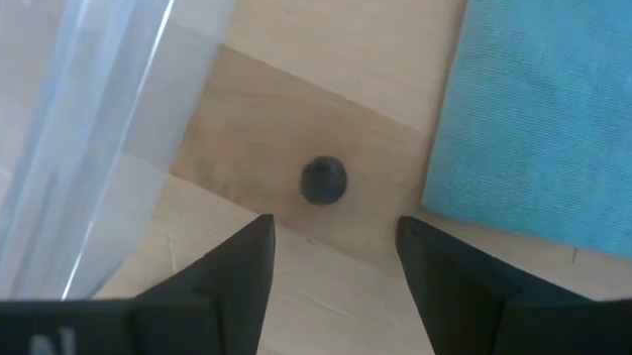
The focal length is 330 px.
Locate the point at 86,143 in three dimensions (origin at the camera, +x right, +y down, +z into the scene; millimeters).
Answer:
(-76, -11, 108)

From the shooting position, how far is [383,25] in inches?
3.76

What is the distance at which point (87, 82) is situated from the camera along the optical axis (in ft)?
0.34

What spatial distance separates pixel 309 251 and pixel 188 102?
0.06 m

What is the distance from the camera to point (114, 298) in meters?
0.12

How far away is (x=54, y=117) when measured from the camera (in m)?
0.11

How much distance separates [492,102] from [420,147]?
0.076ft

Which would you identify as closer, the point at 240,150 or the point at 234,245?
the point at 234,245

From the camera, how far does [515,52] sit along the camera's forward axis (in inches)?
3.58

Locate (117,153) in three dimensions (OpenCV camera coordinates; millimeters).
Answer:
(-66, -8, 108)

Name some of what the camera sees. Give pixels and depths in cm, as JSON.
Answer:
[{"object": "small dark berry", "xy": [323, 182], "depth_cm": 10.2}, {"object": "blue cloth", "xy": [541, 107], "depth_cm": 9.2}]

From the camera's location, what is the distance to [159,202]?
0.11 metres

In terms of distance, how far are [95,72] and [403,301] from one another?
12.3cm

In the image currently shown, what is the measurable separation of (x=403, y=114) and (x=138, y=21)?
0.09m

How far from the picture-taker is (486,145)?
9.5 centimetres

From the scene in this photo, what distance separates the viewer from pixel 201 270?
6.6 centimetres

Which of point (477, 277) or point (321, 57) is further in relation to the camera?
point (321, 57)

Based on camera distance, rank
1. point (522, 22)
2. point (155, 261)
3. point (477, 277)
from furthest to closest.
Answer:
point (155, 261) → point (522, 22) → point (477, 277)
